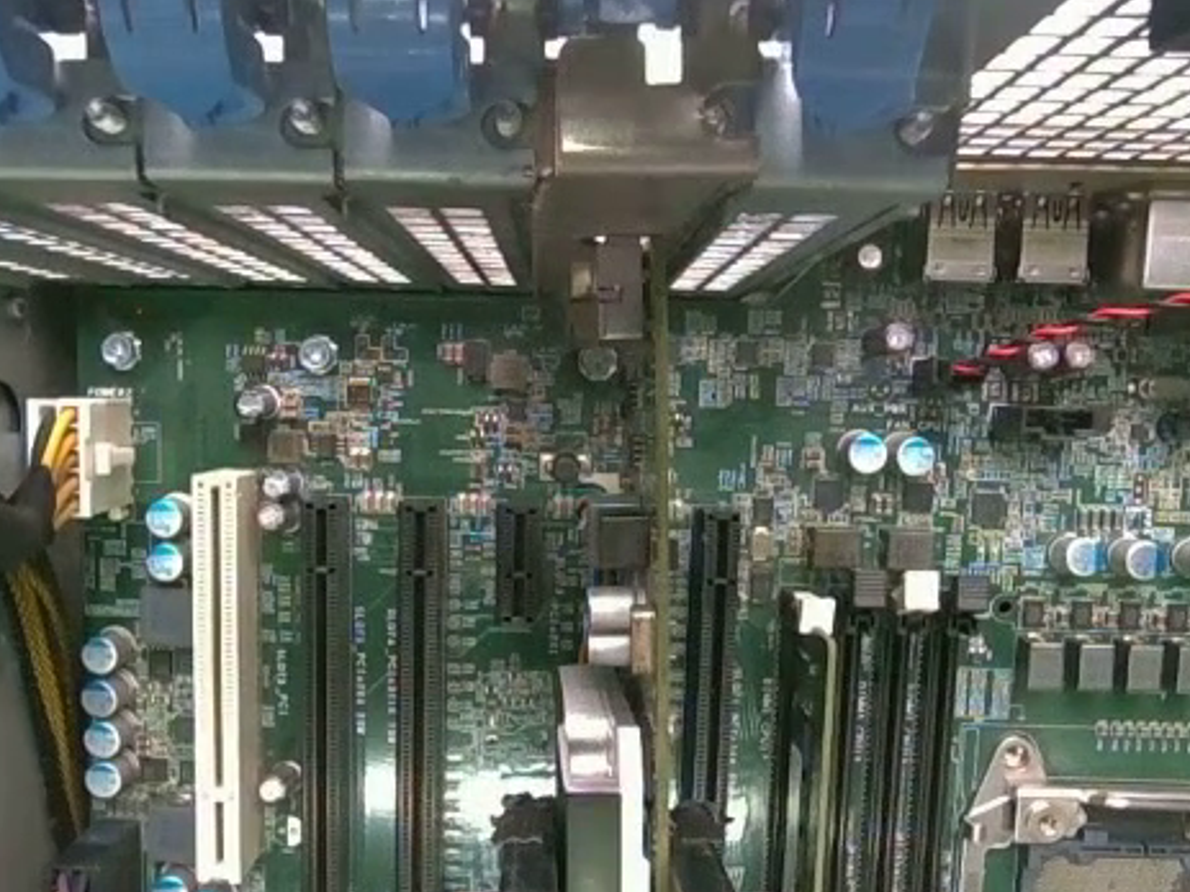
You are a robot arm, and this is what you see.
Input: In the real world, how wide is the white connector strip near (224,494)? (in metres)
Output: It's about 0.013 metres across.
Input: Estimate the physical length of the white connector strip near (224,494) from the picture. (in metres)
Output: Around 0.086 metres long.
